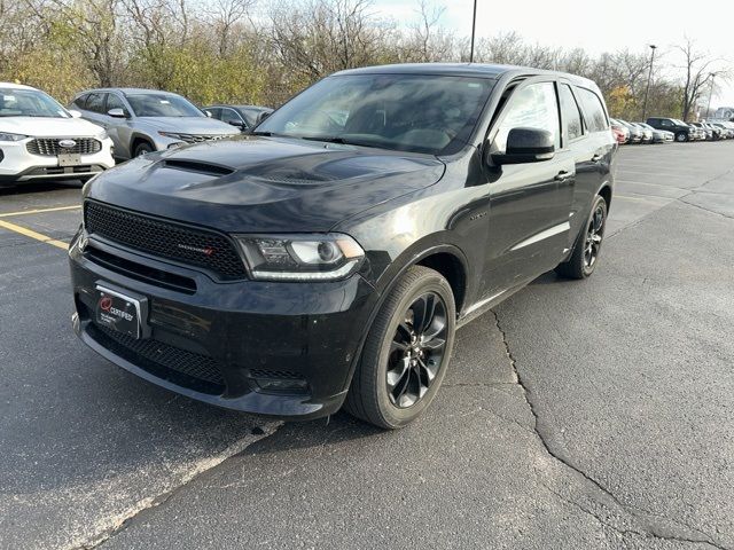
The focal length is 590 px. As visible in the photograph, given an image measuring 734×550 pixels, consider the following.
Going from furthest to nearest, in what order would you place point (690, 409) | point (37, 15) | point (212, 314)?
point (37, 15) → point (690, 409) → point (212, 314)

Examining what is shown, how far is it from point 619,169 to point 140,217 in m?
19.4

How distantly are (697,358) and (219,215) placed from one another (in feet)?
11.0

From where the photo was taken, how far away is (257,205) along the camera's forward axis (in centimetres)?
235

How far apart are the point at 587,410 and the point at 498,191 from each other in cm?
130

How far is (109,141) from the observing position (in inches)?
356

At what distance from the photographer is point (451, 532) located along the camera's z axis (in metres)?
2.24

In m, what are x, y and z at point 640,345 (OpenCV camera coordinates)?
(1.93, 0.50, 4.14)

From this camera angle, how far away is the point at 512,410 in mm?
3164

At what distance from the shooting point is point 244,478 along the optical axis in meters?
2.49

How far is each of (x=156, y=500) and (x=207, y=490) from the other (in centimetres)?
19

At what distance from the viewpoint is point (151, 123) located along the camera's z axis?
989 centimetres

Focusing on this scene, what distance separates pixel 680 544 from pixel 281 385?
5.41ft

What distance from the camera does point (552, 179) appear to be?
405cm

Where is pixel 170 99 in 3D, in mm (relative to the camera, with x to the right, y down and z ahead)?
(-3663, -3279, 10953)

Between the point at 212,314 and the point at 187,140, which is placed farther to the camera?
the point at 187,140

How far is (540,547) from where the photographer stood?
2.19 metres

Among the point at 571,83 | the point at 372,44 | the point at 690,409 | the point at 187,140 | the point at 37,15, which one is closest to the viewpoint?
the point at 690,409

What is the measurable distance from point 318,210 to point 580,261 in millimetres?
3771

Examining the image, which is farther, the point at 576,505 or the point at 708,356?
the point at 708,356

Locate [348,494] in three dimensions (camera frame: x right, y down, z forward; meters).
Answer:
(-0.08, 0.91, 2.42)

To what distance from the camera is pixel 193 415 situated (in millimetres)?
2930

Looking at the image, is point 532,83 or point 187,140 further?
point 187,140
